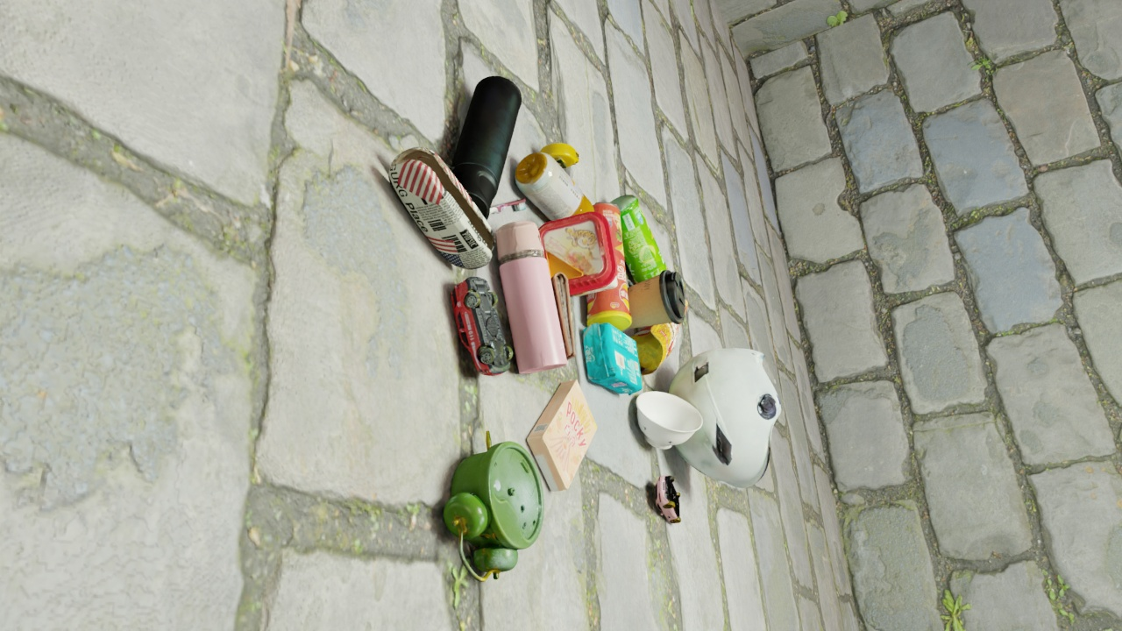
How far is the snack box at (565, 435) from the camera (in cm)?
110.0
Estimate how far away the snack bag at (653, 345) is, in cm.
147.0
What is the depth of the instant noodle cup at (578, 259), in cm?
121.0
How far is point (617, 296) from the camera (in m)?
1.292
